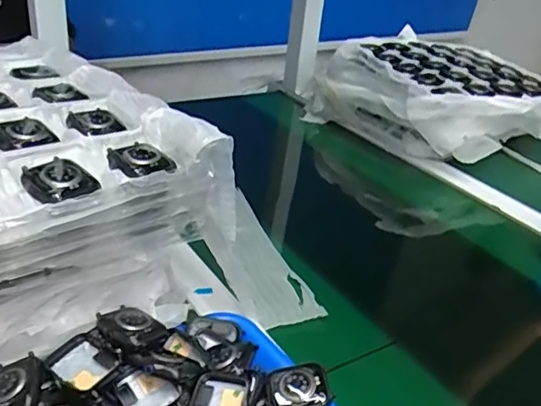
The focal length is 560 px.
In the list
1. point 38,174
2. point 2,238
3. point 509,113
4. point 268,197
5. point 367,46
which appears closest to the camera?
point 2,238

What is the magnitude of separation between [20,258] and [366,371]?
0.802 meters

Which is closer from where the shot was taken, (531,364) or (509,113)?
(509,113)

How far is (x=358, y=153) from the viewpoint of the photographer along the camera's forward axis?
91.1 cm

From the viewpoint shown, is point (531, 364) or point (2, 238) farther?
point (531, 364)

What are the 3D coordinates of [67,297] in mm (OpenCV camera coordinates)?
(-136, 64, 369)

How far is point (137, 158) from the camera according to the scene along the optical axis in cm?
37.7

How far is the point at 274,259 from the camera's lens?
56.4 centimetres

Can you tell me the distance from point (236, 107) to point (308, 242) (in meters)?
0.320

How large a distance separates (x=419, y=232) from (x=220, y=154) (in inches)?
21.44

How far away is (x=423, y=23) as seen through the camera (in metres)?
1.797

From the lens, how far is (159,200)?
14.59 inches

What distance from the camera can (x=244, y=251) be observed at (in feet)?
1.809

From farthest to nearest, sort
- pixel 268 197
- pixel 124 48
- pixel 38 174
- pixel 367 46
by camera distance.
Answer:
pixel 124 48 → pixel 268 197 → pixel 367 46 → pixel 38 174

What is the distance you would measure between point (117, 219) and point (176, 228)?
0.046 metres

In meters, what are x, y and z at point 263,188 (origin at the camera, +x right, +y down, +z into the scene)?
(-0.015, -0.028, 1.093)

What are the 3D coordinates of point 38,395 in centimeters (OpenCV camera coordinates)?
(-14.4, 12.0, 33.7)

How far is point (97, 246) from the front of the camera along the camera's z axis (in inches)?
13.87

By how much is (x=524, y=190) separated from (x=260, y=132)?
494mm

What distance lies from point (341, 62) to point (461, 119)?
0.768ft

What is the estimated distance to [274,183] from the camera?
1085 millimetres

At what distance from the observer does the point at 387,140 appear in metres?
0.846
